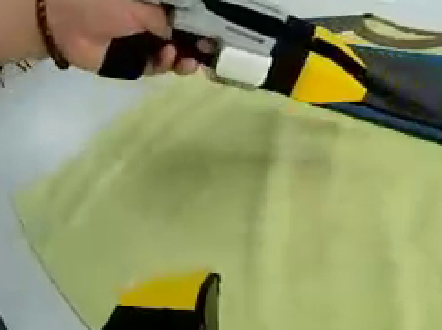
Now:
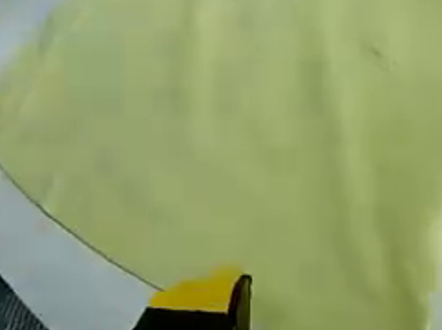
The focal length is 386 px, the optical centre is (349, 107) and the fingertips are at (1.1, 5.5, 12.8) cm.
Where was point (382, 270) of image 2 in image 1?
out of view
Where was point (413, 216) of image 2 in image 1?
out of view
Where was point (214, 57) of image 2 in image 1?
[280, 237]
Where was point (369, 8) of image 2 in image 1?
[432, 216]
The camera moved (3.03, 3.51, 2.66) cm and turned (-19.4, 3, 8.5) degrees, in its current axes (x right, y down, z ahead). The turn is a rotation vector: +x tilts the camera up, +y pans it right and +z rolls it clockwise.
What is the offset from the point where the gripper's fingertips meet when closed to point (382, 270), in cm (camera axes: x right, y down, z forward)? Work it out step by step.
In image 1: out of view, so can't triangulate
Estimated depth ≈ 12.9 cm
Right of the camera ≈ 1.2 cm
Down from the camera ≈ 5.8 cm
From the fingertips = (right, down, depth) − fingertips = (1.2, 5.8, 12.9) − (1.1, 5.5, 12.8) = (0.1, 0.3, 0.1) cm
Is that point where the fingertips would close? yes
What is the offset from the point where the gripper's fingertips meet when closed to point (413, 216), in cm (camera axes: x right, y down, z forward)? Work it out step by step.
In image 1: out of view, so can't triangulate
Estimated depth ≈ 13.9 cm
Right of the camera ≈ 2.4 cm
Down from the camera ≈ 4.1 cm
From the fingertips = (right, down, depth) − fingertips = (2.4, 4.1, 13.9) − (1.1, 5.5, 12.8) = (1.3, -1.4, 1.1) cm
Is that point where the fingertips would close? maybe
